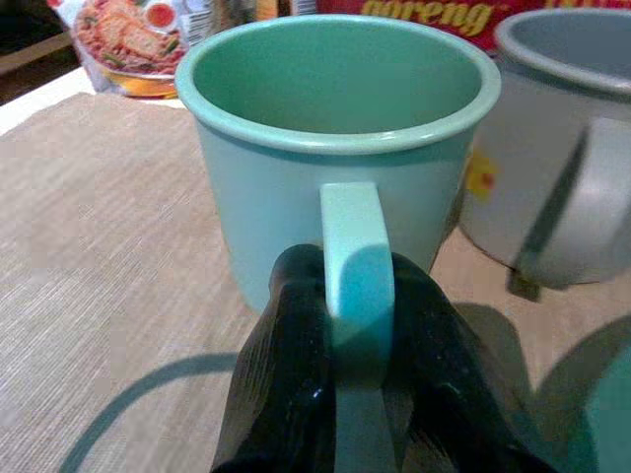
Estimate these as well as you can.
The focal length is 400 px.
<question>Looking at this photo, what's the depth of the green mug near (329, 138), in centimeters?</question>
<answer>About 8.1 centimeters</answer>
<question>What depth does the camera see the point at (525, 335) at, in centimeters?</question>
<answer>About 14.1 centimeters</answer>
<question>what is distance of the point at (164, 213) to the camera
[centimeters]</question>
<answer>About 19.1 centimeters</answer>
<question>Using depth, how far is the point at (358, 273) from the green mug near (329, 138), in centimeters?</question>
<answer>About 2.9 centimeters</answer>
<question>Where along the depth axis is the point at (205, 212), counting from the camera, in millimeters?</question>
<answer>About 190 millimeters</answer>
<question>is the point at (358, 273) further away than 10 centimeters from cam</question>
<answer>No</answer>
